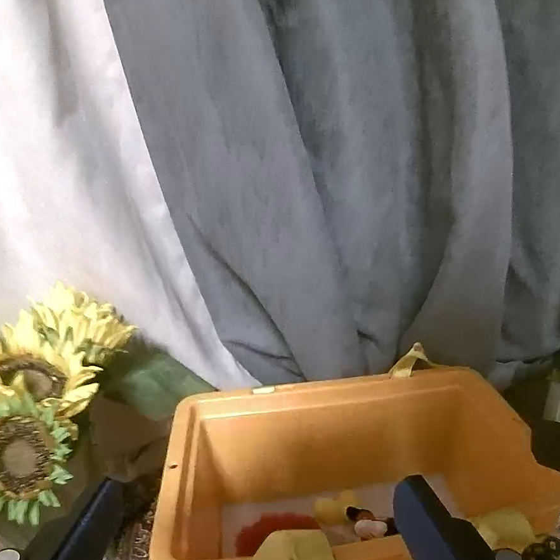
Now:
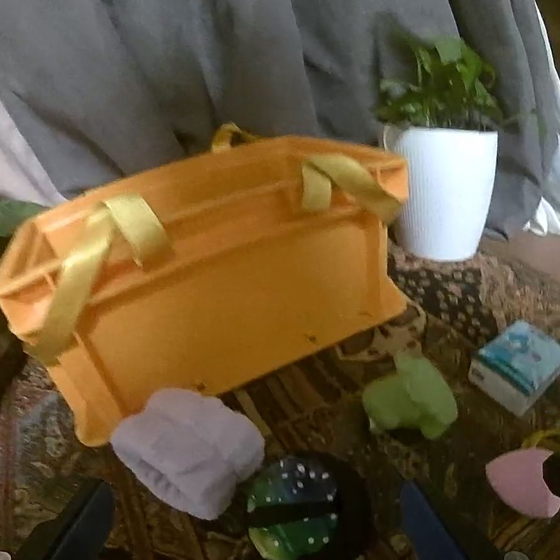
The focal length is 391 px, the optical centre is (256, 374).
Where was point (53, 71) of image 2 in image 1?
[240, 229]
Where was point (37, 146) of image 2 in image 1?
[206, 288]
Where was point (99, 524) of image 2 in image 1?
on the gripper
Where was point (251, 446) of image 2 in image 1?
out of view
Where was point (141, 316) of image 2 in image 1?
out of view
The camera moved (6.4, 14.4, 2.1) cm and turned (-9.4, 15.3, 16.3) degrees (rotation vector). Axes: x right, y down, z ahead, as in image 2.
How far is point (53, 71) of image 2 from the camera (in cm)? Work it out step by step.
Same point in image 1: (240, 229)
Lens distortion: too large to triangulate
Depth ≈ 25.6 cm
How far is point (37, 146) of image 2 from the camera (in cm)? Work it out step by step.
Same point in image 1: (206, 288)
Lens distortion: too large to triangulate
Depth ≈ 35.1 cm
